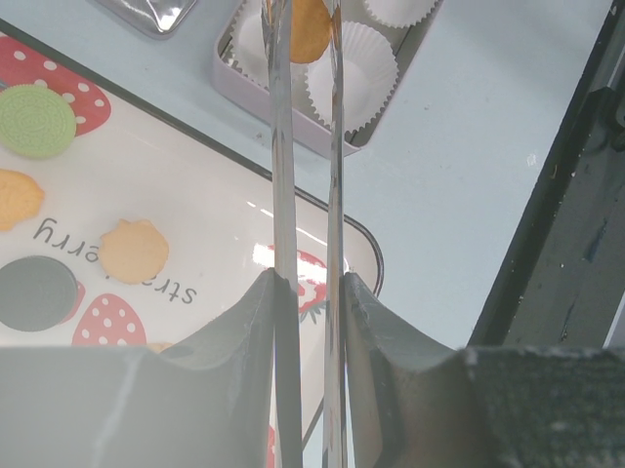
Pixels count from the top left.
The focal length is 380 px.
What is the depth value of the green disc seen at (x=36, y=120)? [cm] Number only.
23.2
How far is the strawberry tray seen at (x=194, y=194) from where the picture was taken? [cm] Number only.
26.7
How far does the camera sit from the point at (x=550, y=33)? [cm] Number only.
36.0
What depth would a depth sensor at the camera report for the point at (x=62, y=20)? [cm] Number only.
24.2
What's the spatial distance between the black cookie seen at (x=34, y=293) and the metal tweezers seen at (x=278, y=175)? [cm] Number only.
19.0
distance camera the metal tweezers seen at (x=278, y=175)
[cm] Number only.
14.8
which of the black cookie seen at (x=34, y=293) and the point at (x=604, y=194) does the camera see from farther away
point at (x=604, y=194)
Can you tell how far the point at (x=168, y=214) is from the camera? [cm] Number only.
26.2
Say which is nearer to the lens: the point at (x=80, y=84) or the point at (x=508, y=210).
point at (x=80, y=84)
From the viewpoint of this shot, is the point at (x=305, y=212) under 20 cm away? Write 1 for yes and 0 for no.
0
